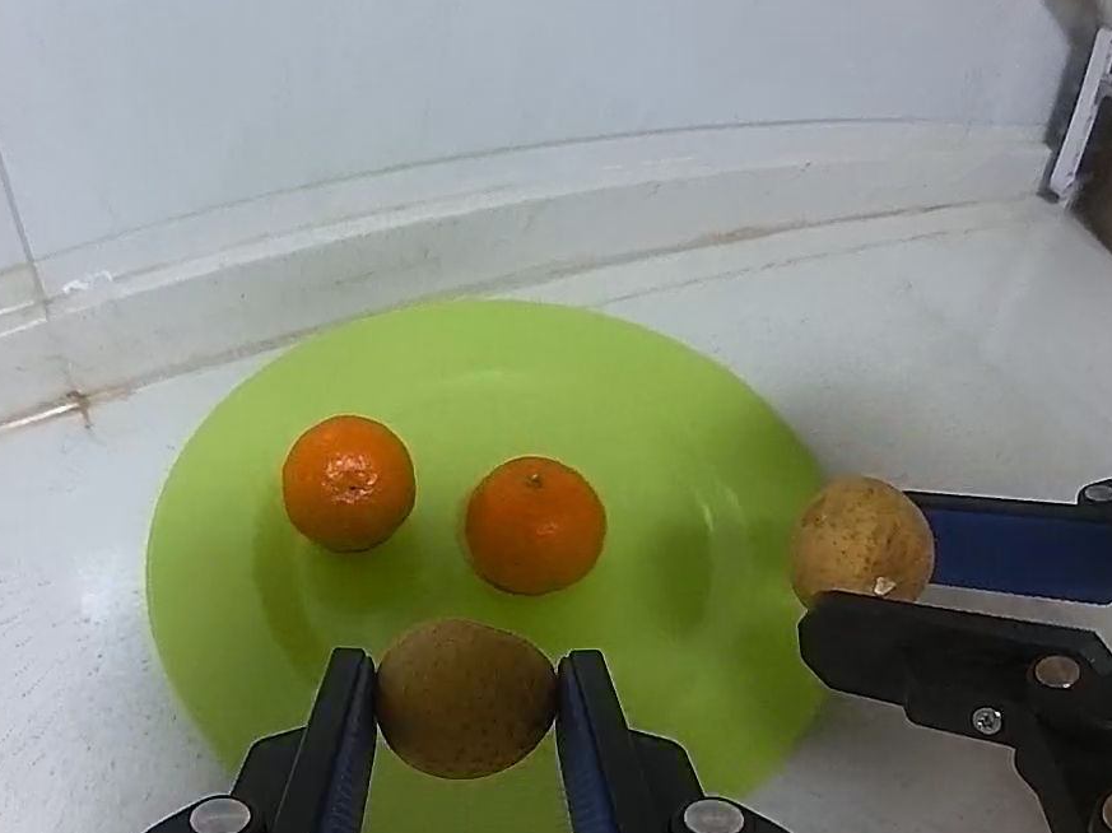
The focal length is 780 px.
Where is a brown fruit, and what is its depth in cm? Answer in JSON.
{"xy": [463, 692], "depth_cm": 10.7}
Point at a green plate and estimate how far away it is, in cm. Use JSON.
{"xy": [689, 606], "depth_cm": 22.6}
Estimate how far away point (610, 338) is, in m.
0.295
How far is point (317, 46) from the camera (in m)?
0.256
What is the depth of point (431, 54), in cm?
27.6
